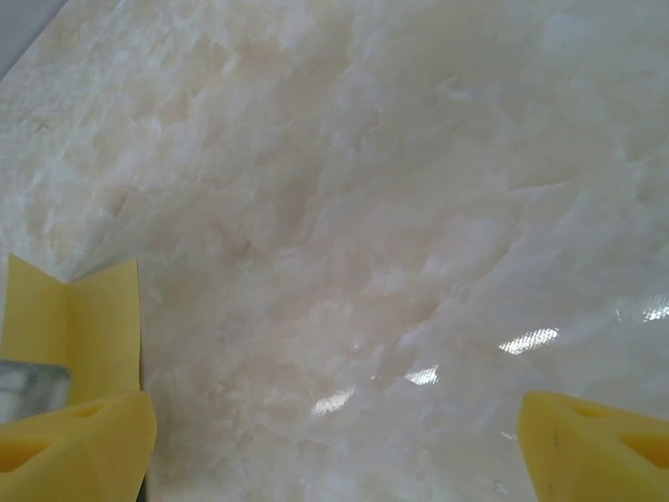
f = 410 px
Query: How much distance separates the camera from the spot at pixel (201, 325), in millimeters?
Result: Roughly 257 millimeters.
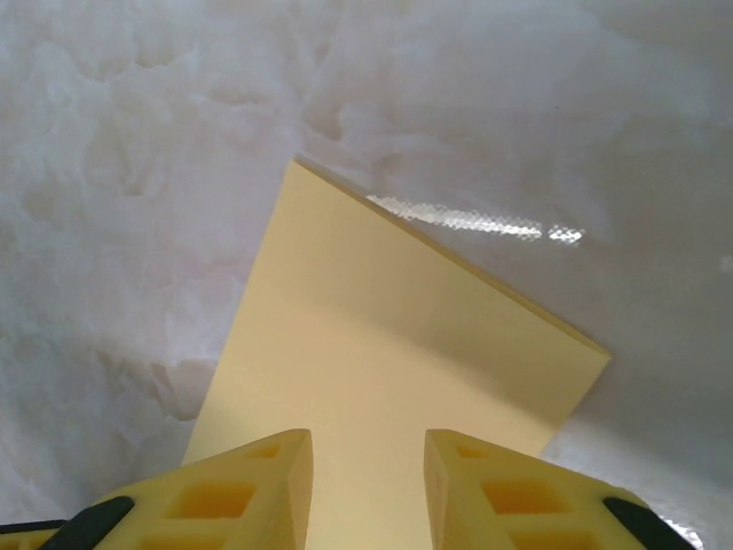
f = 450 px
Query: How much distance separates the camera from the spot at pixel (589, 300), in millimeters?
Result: Roughly 97 millimeters.
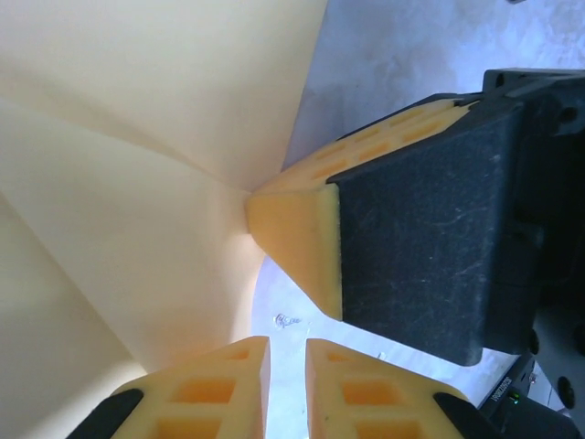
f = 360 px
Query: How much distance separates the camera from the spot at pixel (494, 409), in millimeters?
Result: Roughly 343 millimeters.
